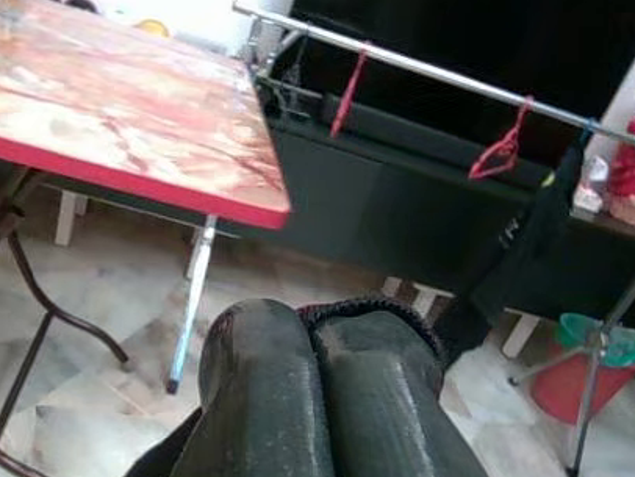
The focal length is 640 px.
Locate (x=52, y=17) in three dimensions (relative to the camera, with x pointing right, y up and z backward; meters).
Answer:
(-0.431, 0.358, -1.023)

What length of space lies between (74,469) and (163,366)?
15.04 inches

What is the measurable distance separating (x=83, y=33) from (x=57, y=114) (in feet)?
1.489

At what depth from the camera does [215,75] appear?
1.014 meters

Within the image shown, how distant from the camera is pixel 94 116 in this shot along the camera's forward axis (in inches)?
24.72

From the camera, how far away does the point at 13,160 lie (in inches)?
20.29

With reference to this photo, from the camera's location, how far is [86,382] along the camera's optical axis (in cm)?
130.4

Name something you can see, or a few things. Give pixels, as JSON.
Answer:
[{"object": "clothes rack", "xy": [493, 91]}]

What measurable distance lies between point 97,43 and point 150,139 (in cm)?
42.3

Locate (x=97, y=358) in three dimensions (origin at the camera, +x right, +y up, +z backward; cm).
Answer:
(-49.8, -27.2, -138.6)

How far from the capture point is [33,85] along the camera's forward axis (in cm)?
65.2

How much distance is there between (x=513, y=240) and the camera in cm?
142.3

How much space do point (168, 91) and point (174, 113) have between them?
102 mm

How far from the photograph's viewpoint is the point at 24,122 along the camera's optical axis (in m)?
0.549

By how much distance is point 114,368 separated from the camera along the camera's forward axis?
1374 millimetres
